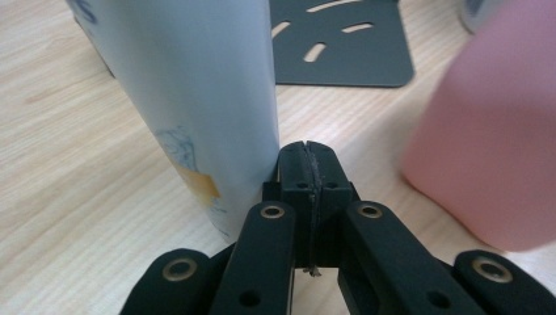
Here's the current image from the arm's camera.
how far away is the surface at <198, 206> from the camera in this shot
5.7 inches.
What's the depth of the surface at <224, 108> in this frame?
2.5 inches.
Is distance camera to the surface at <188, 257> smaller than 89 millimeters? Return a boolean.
True
